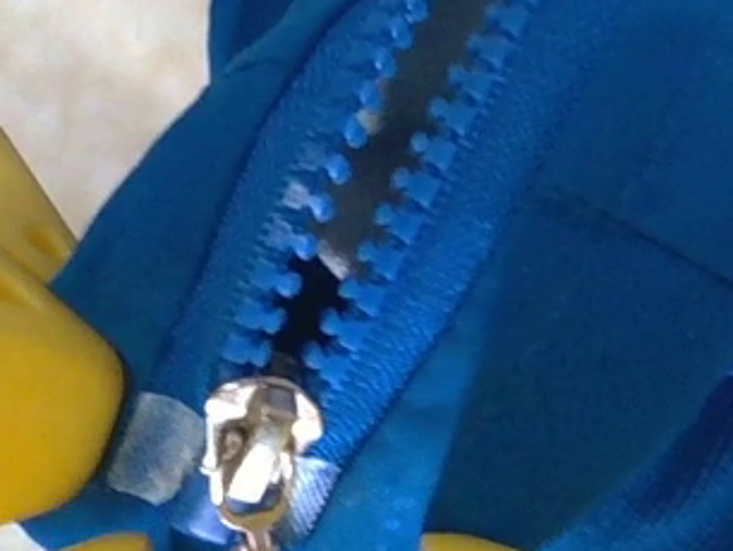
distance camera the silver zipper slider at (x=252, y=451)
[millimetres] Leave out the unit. 83
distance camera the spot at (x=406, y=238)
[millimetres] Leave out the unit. 84
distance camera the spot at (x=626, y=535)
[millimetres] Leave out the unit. 165
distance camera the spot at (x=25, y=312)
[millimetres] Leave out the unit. 76
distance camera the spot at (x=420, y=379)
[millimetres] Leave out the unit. 88
